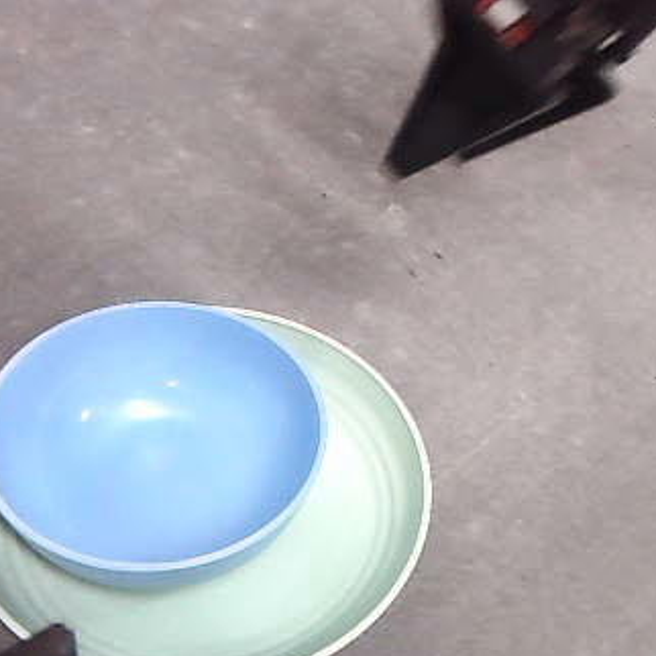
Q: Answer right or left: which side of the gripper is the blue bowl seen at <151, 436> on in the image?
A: left
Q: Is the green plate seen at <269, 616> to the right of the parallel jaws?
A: no
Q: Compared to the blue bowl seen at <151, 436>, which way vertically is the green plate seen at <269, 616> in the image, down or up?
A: down
